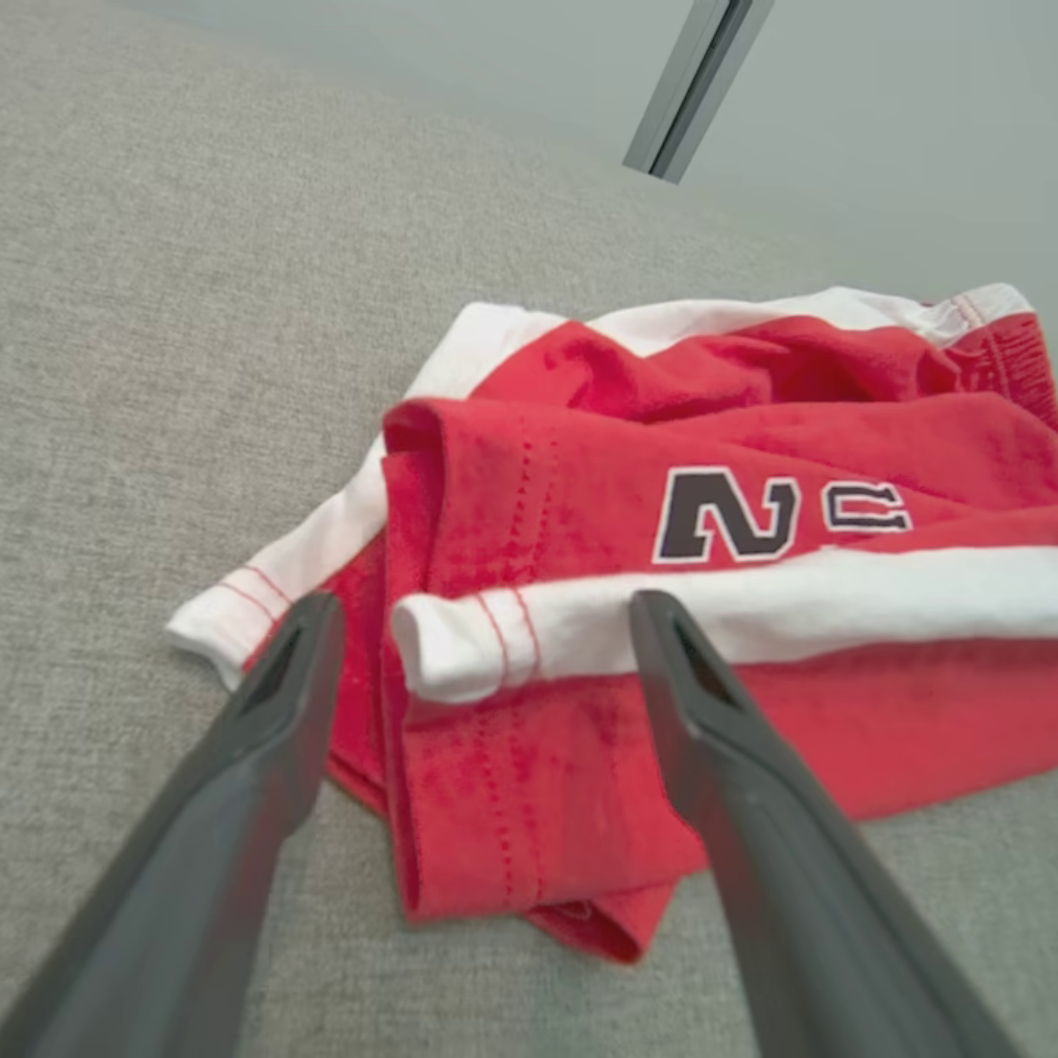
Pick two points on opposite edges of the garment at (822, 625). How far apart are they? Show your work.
Physical size ≈ 14.6 cm
Edges: (683, 302), (901, 809)
Apparent size = √((901 - 683)² + (809 - 302)²) = 552 px
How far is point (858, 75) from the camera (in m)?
0.634
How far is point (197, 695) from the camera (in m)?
0.121
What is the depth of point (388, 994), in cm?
10.8
